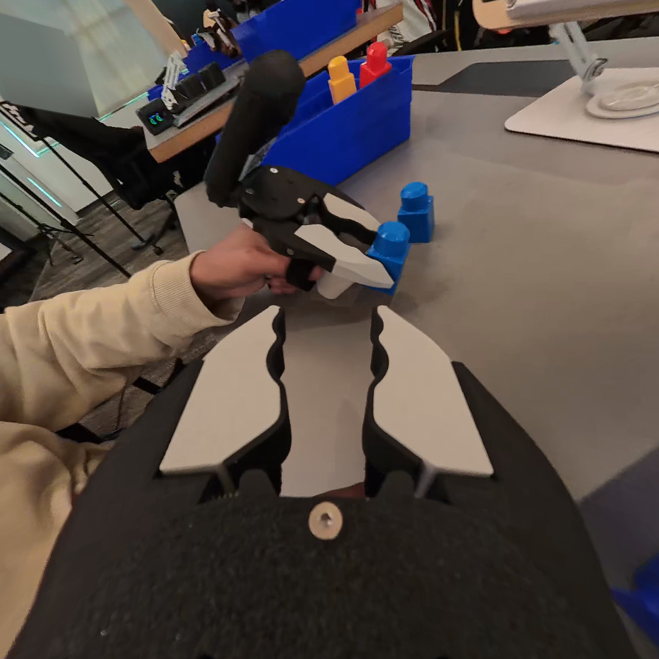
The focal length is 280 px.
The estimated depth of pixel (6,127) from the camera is 331.6 centimeters.
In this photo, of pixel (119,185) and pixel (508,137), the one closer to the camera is pixel (508,137).
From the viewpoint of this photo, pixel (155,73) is 362.2 centimeters away.
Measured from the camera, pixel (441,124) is 46.8 centimeters away.
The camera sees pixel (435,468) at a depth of 6.2 centimeters.
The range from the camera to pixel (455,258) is 28.3 centimeters.
